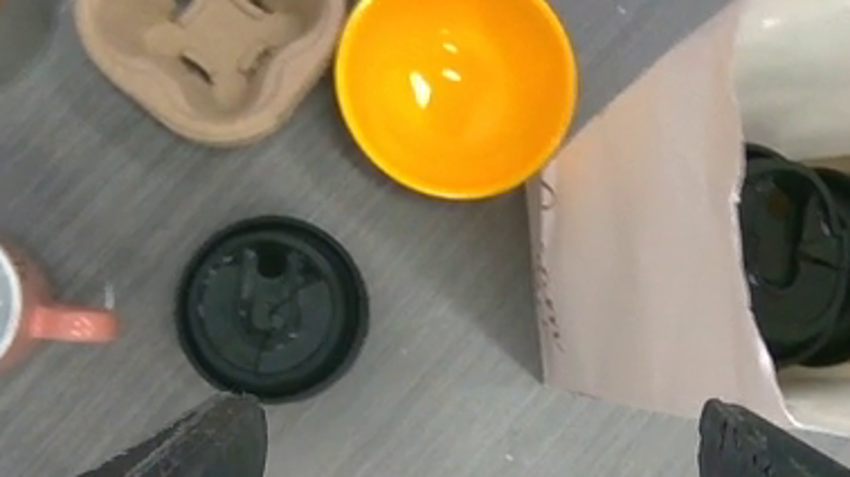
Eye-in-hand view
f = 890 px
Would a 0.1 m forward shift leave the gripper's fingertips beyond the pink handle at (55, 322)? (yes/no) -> no
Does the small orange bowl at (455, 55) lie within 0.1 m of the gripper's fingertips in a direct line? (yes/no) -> no
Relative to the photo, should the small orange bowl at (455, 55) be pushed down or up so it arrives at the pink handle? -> down
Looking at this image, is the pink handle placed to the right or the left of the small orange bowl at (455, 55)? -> left
